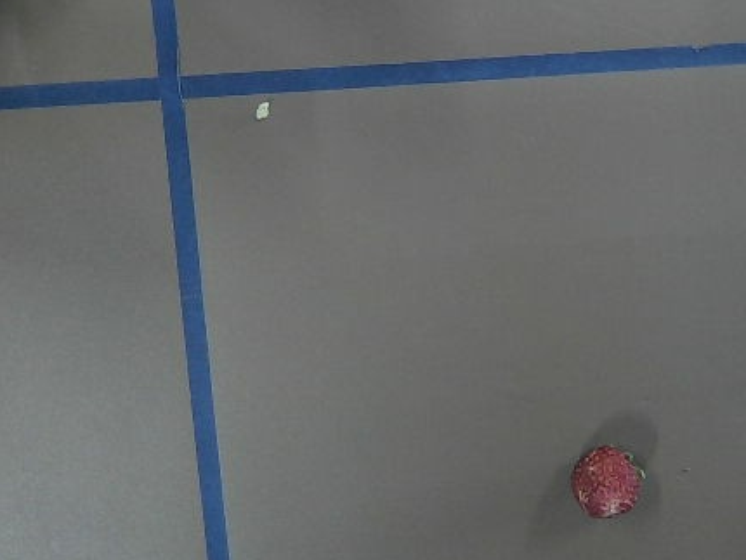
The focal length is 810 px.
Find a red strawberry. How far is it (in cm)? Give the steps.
Position in the image: (608, 479)
Edges: (580, 502), (633, 463)
Span in pixels = sqrt((633 - 580)**2 + (502 - 463)**2) = 66 px
Real span ~ 3.0 cm
Distance from the camera = focal length * real span / span in pixels = 810 * 3.0 / 66 = 36.8 cm
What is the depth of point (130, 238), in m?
0.357
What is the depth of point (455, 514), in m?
0.380
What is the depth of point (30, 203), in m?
0.352
